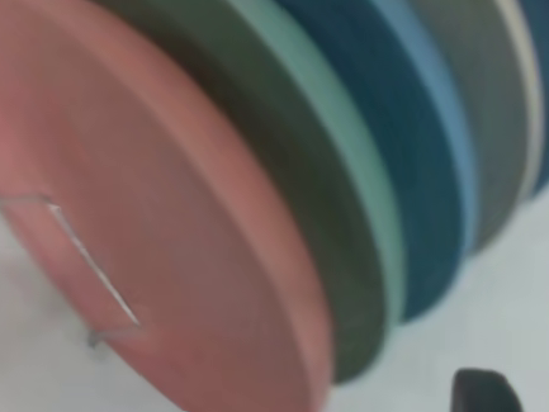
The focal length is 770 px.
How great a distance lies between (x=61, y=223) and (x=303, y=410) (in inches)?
5.86

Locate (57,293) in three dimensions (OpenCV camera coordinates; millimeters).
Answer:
(-105, 42, 376)

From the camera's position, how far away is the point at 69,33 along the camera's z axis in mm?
219

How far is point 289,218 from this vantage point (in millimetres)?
224

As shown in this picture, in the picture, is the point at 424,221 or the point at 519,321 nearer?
the point at 424,221

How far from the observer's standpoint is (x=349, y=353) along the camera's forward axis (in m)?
0.263

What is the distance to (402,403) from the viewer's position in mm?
453

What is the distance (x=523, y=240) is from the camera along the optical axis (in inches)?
19.96

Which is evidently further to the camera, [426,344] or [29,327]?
[426,344]

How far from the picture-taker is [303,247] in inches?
8.94

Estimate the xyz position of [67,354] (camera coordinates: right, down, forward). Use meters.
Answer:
(-0.100, 0.072, 0.375)

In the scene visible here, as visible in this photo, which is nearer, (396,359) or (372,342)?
(372,342)

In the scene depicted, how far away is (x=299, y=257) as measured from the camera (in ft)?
0.735

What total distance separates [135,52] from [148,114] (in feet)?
0.058

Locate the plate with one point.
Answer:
(114, 203)

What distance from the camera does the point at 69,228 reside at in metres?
0.339

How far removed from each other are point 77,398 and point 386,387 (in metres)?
0.178

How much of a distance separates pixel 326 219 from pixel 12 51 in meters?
0.117
